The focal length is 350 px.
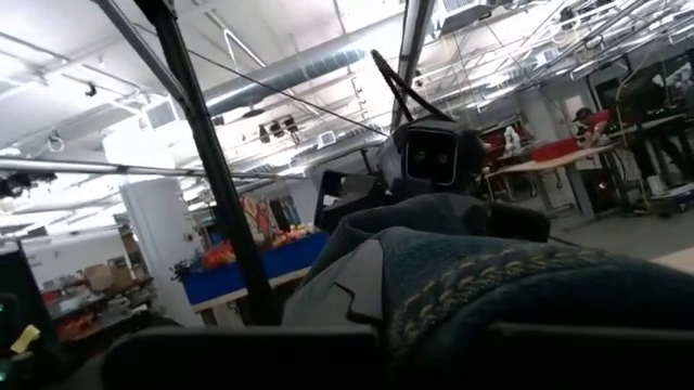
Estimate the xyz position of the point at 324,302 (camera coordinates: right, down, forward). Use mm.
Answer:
(-5, 21, 68)

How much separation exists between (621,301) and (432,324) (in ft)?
0.093

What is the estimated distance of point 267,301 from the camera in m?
0.685

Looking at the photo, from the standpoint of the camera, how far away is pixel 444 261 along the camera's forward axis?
0.232 feet

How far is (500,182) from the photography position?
17.068ft

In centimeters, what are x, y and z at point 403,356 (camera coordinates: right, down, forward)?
(0.8, 2.6, 5.6)

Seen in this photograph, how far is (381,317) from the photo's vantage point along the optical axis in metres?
0.063

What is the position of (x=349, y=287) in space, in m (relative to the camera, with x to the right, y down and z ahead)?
(0.000, 0.019, 0.074)

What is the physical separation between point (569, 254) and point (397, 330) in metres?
0.032

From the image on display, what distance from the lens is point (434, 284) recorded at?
0.064 m

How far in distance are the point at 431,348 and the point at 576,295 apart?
24 mm

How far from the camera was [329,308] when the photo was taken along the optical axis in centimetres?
6.6

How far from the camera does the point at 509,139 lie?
5149mm

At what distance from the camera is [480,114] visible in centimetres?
523.6

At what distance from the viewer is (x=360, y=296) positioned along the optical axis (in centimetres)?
7.0
